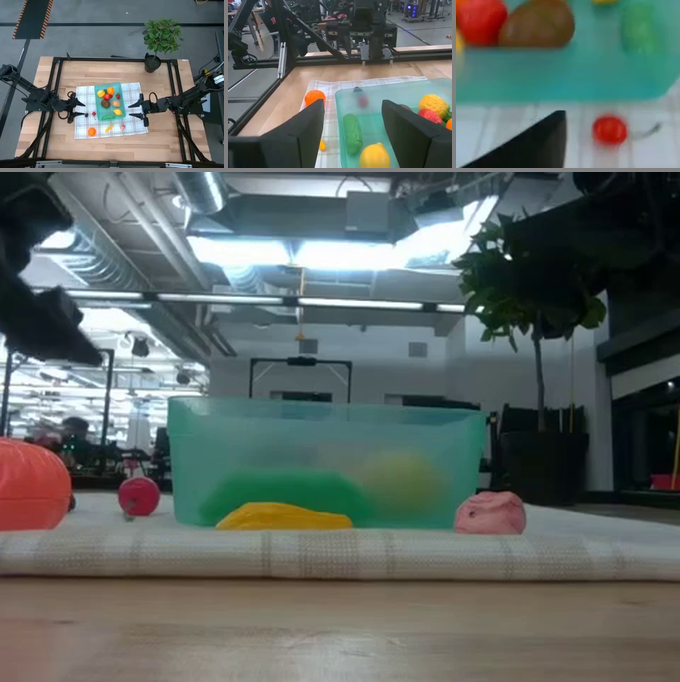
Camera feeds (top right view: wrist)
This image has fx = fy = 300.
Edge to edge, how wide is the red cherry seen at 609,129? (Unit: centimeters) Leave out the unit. 2.4
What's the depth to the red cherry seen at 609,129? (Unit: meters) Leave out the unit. 0.208
